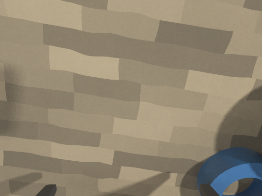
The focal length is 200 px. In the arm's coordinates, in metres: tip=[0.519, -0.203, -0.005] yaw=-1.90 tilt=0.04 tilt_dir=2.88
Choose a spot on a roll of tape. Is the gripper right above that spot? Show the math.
Roll of tape: at (258, 192)
Where the gripper would land: (128, 161)
Offset right in the picture ≈ 0.093 m
Offset up in the picture ≈ -0.020 m
Picture right, in the arm's axes = (cos(yaw), sin(yaw)) = (cos(-1.90), sin(-1.90)) = (-0.323, -0.946)
Picture up, in the arm's axes = (-sin(yaw), cos(yaw)) = (0.946, -0.323)
Move = offset right * picture right + offset up * picture up = 0.093 * (-0.323, -0.946) + (-0.020) * (0.946, -0.323) = (-0.049, -0.082) m
Target = tip + move = (0.519, -0.203) + (-0.049, -0.082) = (0.470, -0.285) m
Length of the move = sqrt((-0.049)^2 + (-0.082)^2) = 0.096 m
Lined up (within 0.02 m)? 0.096 >= 0.02, so no
